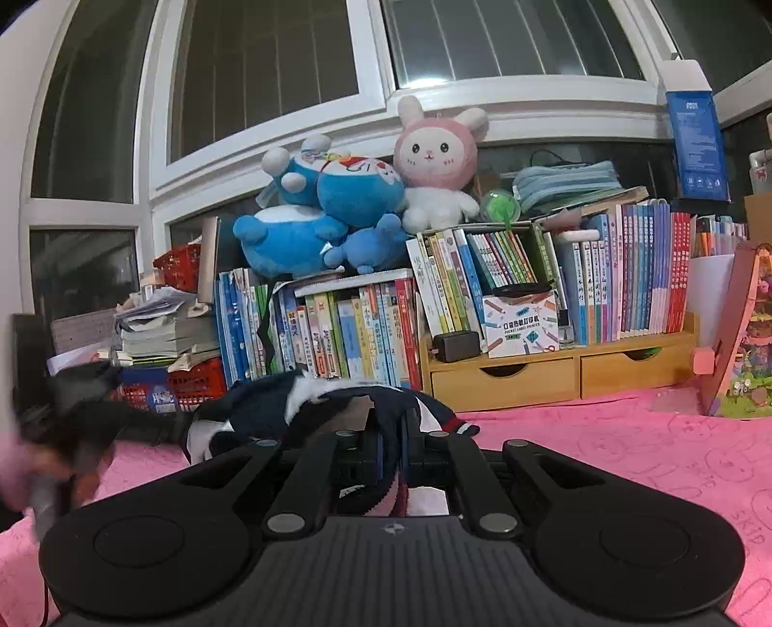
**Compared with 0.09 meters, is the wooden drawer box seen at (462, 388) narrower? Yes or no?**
yes

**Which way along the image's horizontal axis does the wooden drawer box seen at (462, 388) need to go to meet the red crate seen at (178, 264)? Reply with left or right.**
left

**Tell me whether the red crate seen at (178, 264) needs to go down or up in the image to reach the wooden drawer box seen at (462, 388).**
down

